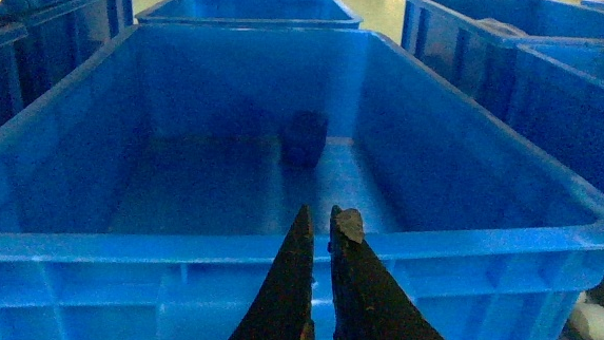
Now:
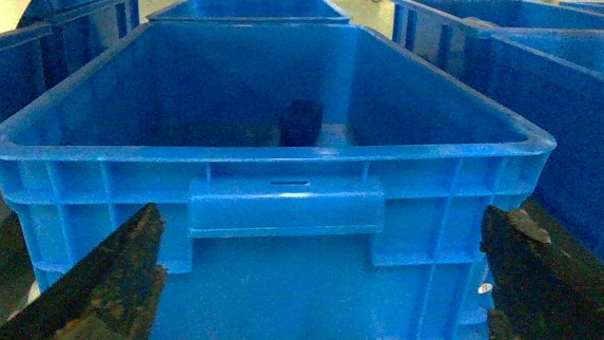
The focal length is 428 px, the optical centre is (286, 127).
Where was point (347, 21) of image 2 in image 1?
[357, 25]
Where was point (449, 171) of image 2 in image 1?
[497, 263]
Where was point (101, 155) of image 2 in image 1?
[39, 252]
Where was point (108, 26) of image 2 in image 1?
[96, 23]
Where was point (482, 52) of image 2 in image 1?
[505, 63]
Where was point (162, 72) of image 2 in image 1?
[152, 79]
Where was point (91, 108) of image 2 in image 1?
[56, 142]
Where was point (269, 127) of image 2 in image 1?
[269, 141]
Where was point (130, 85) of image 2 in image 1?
[111, 101]
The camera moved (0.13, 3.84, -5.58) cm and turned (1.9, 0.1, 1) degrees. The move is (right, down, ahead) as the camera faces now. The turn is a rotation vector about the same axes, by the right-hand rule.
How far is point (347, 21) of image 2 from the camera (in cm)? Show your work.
In image 1: (357, 25)
Lens distortion: small
Corrected for the turn = (357, 25) rotated by (-1.9, -0.1, -1) degrees = (354, 39)
Shift in y = 39 - 21 = 18 px
Pixels from centre = 39 - 127 = -88 px
Depth = (focal length · move down - pixels from centre · move ahead) / shift = (428 · 3.84 - (-88) · (-5.58)) / 18 = (1643.52 - 491.04) / 18 = 1152.48 / 18 = 64.0 cm
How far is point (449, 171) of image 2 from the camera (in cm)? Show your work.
In image 1: (497, 263)
Lens distortion: small
Corrected for the turn = (497, 263) rotated by (-1.9, -0.1, -1) degrees = (501, 275)
Shift in y = 275 - 171 = 104 px
Pixels from centre = 275 - 127 = 148 px
Depth = (focal length · move down - pixels from centre · move ahead) / shift = (428 · 3.84 - 148 · (-5.58)) / 104 = (1643.52 - (-825.84)) / 104 = 2469.36 / 104 = 23.7 cm
